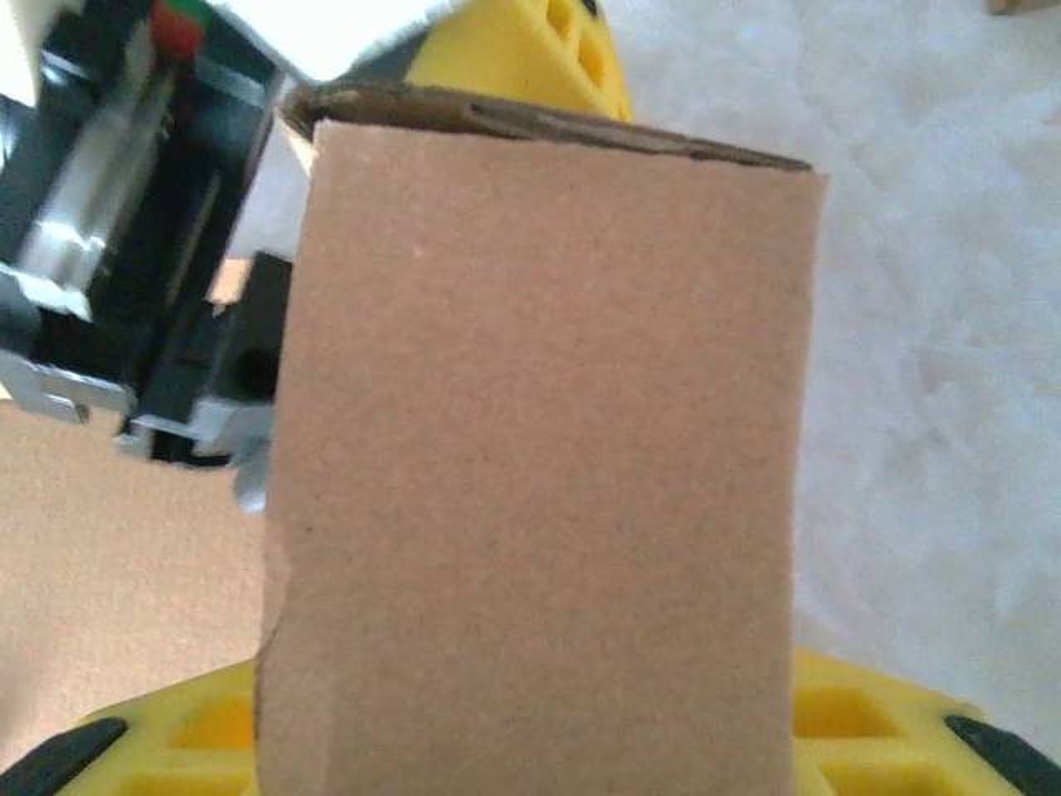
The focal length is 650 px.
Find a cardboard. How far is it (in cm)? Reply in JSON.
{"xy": [528, 567], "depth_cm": 4.7}
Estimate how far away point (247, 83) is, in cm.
8.6
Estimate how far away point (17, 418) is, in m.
0.223
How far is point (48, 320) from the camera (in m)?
0.085
